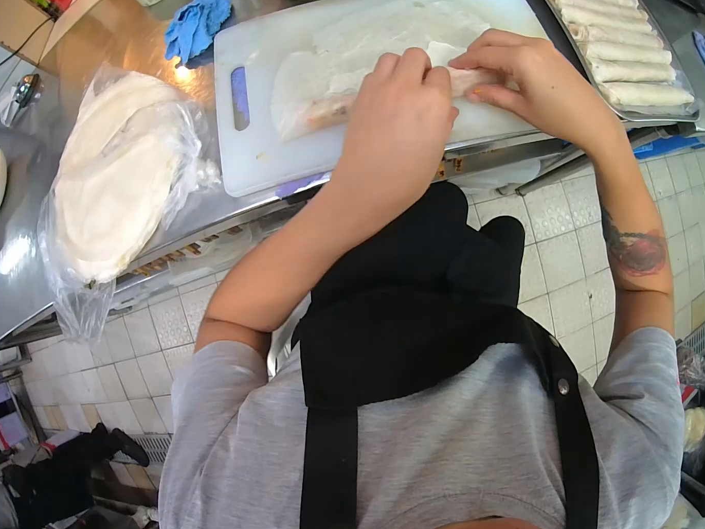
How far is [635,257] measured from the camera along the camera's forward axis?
218mm

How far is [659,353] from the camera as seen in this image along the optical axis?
167 mm

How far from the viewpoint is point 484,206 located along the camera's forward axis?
107.1 centimetres

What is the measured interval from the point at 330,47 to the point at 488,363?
0.313 metres

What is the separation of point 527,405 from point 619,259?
0.626ft

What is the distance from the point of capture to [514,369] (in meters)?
0.207

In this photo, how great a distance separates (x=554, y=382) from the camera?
0.195m

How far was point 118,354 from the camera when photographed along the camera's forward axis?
1.353m

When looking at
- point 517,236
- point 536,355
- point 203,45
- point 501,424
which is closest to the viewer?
point 501,424

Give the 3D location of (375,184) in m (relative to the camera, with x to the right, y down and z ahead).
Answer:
(0.014, -0.052, 0.200)

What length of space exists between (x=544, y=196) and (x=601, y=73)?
0.955 m

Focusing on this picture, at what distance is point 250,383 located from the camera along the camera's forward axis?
230 mm

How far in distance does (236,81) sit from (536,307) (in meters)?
1.237

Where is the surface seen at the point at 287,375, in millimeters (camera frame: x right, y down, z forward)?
(-48, 79, 215)

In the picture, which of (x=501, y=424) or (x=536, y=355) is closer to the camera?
(x=501, y=424)

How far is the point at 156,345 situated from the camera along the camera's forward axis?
3.976ft

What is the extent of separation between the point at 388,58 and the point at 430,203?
0.424 meters

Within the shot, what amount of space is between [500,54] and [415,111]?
0.313 feet

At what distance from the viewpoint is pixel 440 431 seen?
0.169 m

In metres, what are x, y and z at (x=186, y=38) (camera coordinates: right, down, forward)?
(-0.199, -0.253, 0.256)

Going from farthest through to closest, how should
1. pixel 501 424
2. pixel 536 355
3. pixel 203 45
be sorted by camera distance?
pixel 203 45 > pixel 536 355 > pixel 501 424
